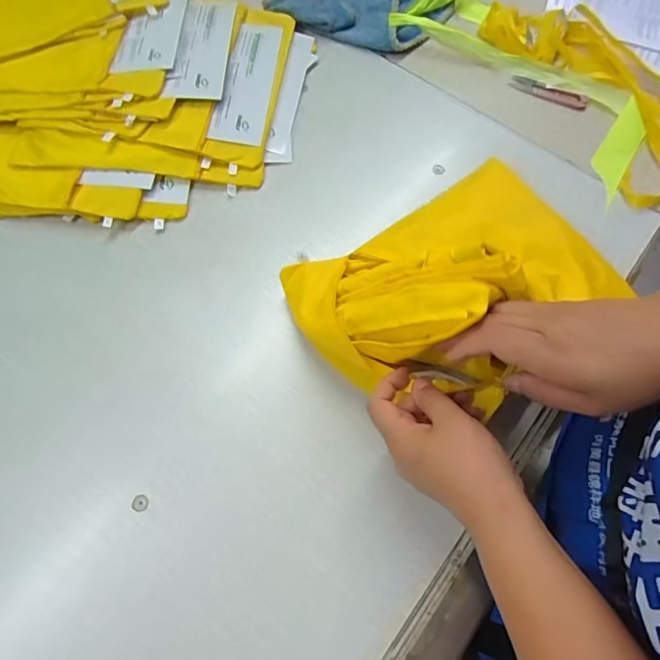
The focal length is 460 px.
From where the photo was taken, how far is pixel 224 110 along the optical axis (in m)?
0.558

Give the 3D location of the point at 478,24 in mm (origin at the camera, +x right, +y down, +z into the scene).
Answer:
(219, -451, 672)

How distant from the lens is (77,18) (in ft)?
2.006

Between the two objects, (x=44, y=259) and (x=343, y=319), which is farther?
(x=44, y=259)

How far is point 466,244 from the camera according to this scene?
42.5cm

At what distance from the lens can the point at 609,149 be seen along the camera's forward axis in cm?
58.8

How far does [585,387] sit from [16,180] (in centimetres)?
59.9

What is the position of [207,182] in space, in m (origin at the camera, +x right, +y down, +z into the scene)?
(-0.144, -0.173, 0.537)

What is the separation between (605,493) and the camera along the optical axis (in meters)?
0.309

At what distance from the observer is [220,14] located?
636 millimetres

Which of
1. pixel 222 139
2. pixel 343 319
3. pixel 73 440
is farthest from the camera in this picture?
pixel 222 139

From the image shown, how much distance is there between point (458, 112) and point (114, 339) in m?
0.508

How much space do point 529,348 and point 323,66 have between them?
20.43 inches

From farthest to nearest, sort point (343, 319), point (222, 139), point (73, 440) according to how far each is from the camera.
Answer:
point (222, 139) > point (73, 440) > point (343, 319)

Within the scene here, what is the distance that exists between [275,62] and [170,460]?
1.677ft

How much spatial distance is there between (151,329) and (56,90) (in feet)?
1.107

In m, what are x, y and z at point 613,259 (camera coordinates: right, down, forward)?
(0.322, -0.080, 0.518)

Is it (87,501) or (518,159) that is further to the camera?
(518,159)

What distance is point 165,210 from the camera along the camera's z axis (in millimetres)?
519

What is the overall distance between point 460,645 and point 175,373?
1.137 feet

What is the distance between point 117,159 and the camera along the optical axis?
525 millimetres

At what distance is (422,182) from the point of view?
1.829 ft

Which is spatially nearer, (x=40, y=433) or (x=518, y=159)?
(x=40, y=433)
